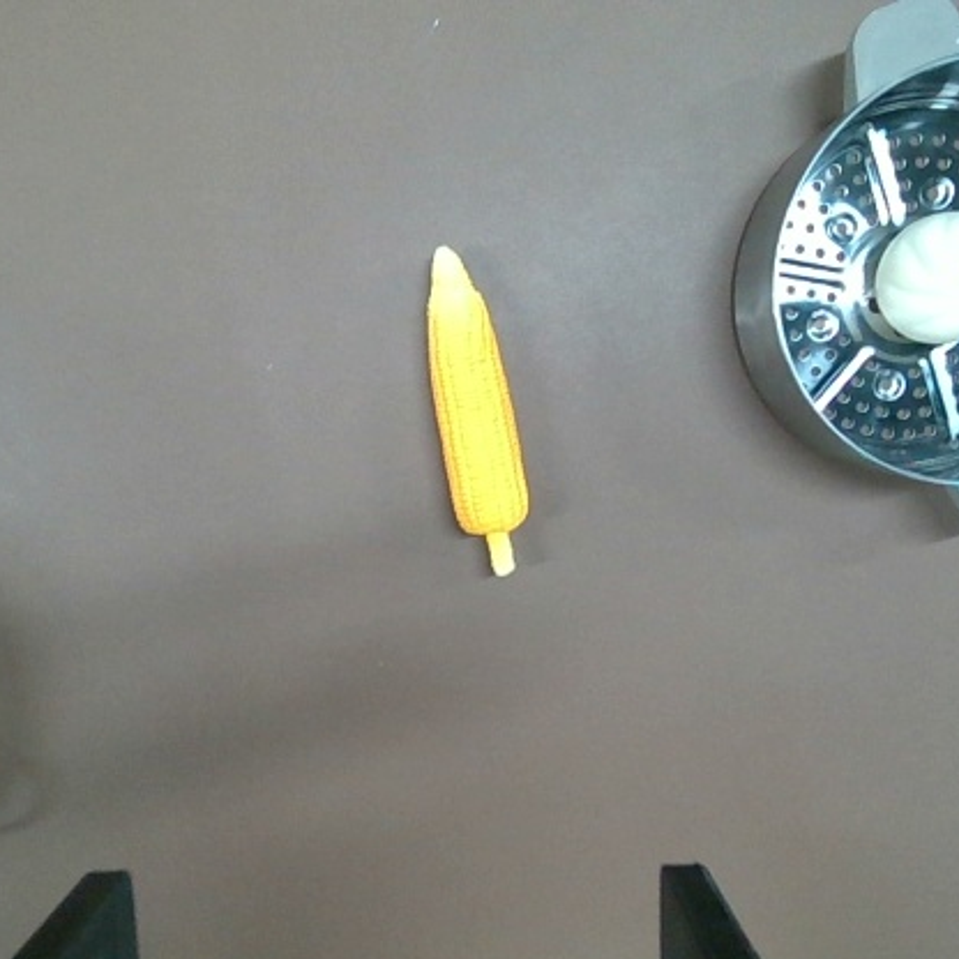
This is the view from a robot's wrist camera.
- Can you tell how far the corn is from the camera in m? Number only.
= 0.551
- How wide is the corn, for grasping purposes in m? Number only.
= 0.045
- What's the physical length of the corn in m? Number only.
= 0.211
